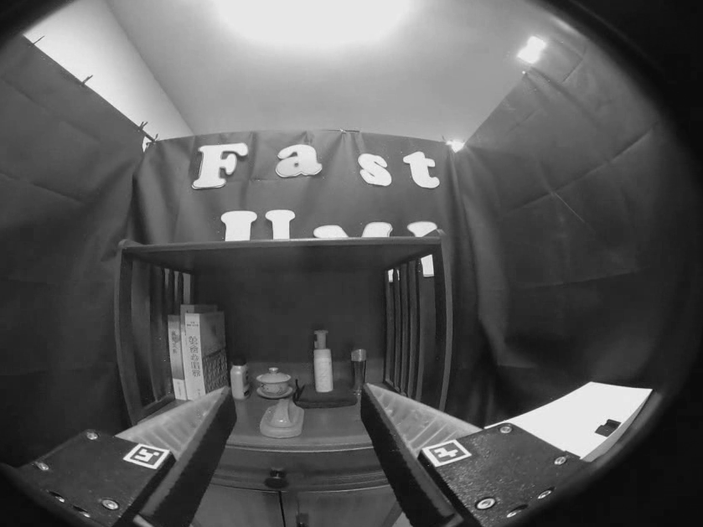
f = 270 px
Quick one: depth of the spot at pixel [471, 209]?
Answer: around 4.4 feet
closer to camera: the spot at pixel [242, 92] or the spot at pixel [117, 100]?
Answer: the spot at pixel [117, 100]
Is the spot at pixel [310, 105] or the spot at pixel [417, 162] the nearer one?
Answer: the spot at pixel [417, 162]
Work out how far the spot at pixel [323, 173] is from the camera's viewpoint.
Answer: around 4.3 feet
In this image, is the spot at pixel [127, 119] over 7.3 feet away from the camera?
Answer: no
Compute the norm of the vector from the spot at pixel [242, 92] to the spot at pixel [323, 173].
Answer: around 5.4 feet
